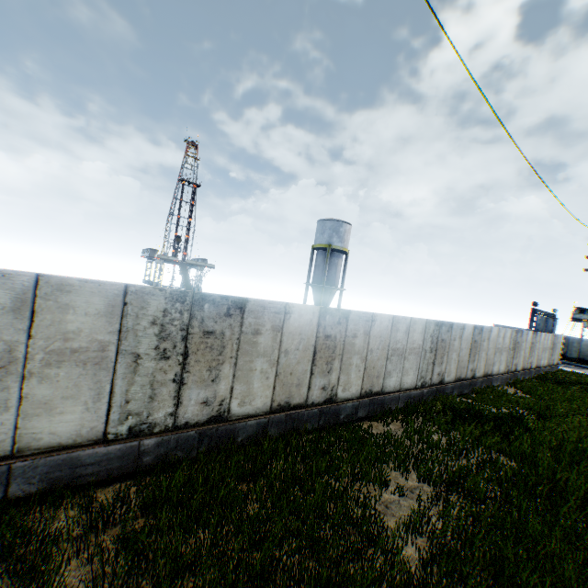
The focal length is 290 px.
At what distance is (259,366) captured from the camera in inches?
289

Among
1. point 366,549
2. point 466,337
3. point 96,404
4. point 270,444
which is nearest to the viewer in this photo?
point 366,549

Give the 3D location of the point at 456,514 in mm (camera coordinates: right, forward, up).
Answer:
(3266, 5922, -4451)

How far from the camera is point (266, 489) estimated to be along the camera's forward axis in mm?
5582

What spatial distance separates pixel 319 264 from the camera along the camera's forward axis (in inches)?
1342

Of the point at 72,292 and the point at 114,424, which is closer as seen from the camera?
the point at 72,292

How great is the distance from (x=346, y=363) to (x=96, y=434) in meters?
6.64

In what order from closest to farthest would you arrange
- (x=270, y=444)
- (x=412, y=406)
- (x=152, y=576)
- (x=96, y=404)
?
1. (x=152, y=576)
2. (x=96, y=404)
3. (x=270, y=444)
4. (x=412, y=406)

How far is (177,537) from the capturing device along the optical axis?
170 inches

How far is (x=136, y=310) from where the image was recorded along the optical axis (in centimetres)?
550

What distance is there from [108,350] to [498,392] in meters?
17.7

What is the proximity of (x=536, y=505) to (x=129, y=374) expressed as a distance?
30.2 feet

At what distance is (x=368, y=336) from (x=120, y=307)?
738cm

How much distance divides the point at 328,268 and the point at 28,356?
3036cm

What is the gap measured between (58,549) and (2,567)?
2.43 feet

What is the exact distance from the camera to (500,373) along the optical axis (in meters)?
18.6

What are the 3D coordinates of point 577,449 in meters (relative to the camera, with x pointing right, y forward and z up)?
(9.43, 9.78, -5.18)

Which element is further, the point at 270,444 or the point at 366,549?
the point at 270,444

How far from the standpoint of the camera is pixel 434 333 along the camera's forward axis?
12695mm

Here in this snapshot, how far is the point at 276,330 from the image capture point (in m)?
7.52

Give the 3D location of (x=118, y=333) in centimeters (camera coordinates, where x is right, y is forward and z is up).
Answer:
(-320, 536, -71)

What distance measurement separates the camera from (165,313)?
19.1 ft
